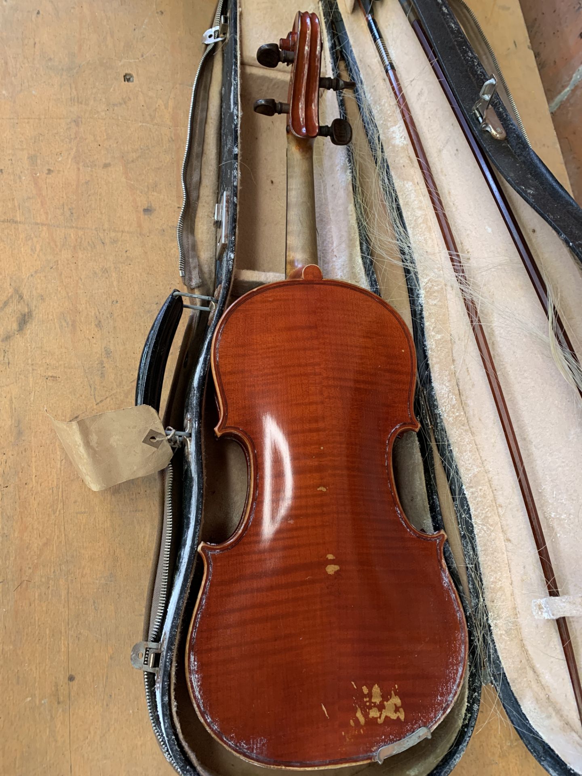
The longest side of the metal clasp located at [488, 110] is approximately 2.0 inches.
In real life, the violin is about 22.3 inches long.
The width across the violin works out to 7.1 inches.
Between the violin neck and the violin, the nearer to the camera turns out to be the violin.
